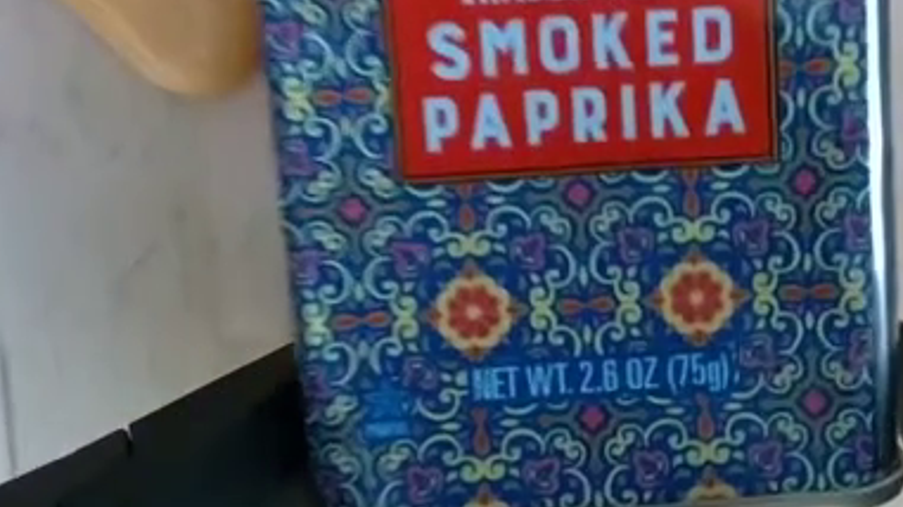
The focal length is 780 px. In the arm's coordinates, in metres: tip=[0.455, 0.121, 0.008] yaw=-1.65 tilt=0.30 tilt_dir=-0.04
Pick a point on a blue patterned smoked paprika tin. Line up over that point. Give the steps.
Blue patterned smoked paprika tin: pixel (581, 171)
Spot straight below the gripper: (639, 366)
Offset right in the picture ≈ -0.008 m
Offset up in the picture ≈ 0.026 m
Picture right, in the arm's axes = (cos(yaw), sin(yaw)) = (cos(-1.65), sin(-1.65)) = (-0.079, -0.997)
Picture up, in the arm's axes = (-sin(yaw), cos(yaw)) = (0.997, -0.079)
Move = offset right × picture right + offset up × picture up = -0.008 × (-0.079, -0.997) + 0.026 × (0.997, -0.079) = (0.027, 0.006) m
Target = tip + move = (0.455, 0.121) + (0.027, 0.006) = (0.482, 0.127) m
Length of the move = √(0.027² + 0.006²) = 0.028 m
Already lined up (within 0.02 m)? 0.028 ≥ 0.02, so no
